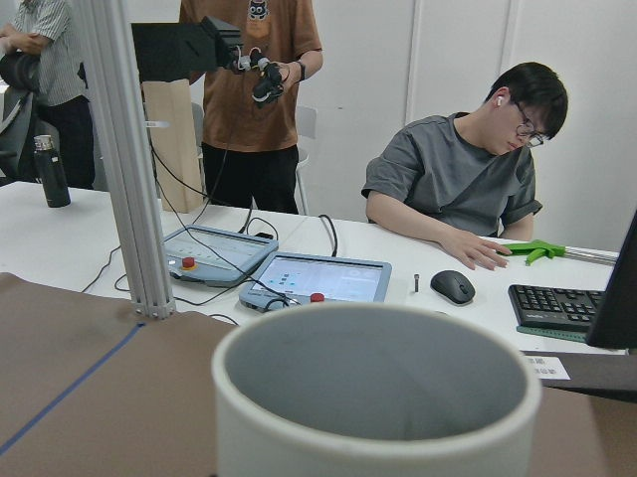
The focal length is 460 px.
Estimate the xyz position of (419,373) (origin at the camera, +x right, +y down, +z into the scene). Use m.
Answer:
(0.035, 0.048, 0.162)

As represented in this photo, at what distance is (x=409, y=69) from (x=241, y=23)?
3.294 feet

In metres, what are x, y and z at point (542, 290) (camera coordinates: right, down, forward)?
(0.472, 0.114, 0.972)

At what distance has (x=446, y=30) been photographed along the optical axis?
217.9 cm

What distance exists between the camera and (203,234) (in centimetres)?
124.2

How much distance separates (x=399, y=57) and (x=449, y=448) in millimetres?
2421

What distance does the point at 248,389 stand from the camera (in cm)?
15.1

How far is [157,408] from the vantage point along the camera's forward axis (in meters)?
0.583

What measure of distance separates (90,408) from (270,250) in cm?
60.9

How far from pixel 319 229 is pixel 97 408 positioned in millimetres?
831

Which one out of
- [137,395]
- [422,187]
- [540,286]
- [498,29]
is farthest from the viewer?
[498,29]

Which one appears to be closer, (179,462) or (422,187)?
(179,462)

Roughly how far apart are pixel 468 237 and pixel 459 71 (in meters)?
1.365

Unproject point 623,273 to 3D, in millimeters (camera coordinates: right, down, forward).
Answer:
(371, 45, 561)

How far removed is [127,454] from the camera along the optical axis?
0.520 meters

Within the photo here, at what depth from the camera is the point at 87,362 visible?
665mm

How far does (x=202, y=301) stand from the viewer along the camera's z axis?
990 mm

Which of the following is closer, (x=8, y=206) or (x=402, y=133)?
(x=402, y=133)

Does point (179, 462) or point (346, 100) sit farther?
point (346, 100)

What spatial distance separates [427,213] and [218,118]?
2.804 ft

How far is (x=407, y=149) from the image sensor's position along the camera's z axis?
1.376m

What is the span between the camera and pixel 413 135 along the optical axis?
1.379 meters

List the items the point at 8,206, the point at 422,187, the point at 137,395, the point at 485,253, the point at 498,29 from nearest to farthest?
1. the point at 137,395
2. the point at 485,253
3. the point at 422,187
4. the point at 8,206
5. the point at 498,29
